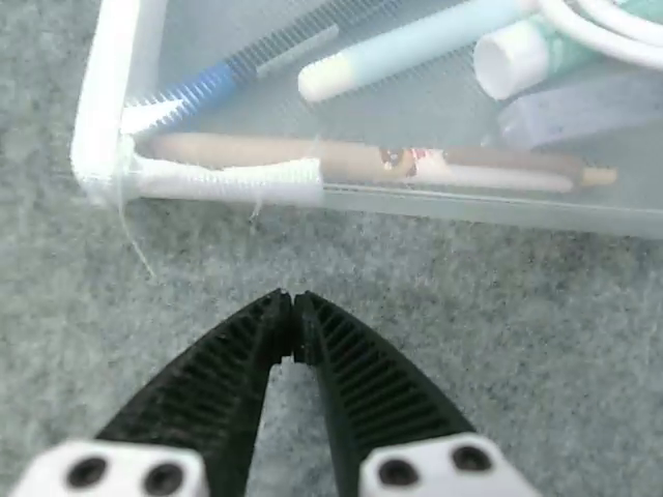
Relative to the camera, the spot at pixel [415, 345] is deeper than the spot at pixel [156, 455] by 0.071m.
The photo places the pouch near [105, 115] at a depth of 0.121m.
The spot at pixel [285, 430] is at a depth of 0.140m.
